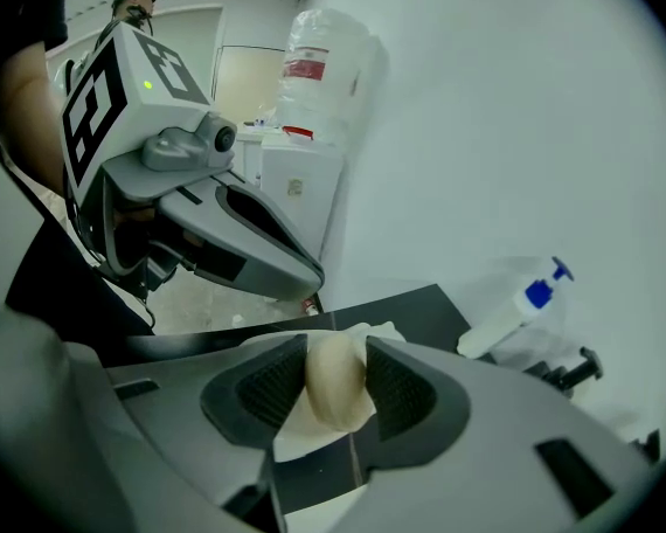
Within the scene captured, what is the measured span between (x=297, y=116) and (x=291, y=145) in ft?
0.33

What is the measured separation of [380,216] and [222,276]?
1.427ft

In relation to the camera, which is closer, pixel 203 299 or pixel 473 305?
pixel 473 305

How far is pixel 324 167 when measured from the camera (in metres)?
0.57

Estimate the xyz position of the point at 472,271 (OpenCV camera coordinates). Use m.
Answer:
(0.233, 0.012, 0.250)

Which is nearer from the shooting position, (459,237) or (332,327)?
(332,327)

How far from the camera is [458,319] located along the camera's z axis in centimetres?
25.3

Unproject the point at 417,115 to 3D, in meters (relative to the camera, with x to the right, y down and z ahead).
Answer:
(0.186, -0.325, 0.283)

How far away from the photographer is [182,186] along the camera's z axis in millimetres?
64

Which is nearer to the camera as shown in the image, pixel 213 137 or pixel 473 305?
pixel 213 137

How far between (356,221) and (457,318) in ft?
1.32

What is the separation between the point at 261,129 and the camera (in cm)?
108.2

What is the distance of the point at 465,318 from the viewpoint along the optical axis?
0.26 meters

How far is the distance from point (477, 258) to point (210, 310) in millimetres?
1364

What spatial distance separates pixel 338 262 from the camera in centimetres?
70.8

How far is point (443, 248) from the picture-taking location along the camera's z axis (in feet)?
0.98

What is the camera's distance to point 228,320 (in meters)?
1.02

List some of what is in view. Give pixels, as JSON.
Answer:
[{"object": "white scalloped soap dish", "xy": [383, 334]}]
